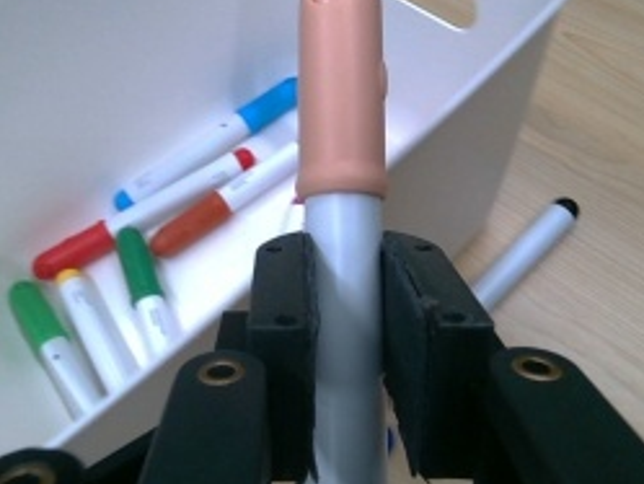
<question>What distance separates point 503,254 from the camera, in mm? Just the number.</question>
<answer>281</answer>
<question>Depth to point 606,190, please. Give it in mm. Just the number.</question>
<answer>302</answer>
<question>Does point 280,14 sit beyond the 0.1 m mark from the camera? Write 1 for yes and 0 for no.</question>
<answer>1</answer>
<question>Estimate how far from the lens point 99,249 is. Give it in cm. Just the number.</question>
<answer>29.8</answer>
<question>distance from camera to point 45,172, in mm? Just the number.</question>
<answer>278</answer>
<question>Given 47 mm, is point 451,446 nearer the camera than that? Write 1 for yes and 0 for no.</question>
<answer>0</answer>
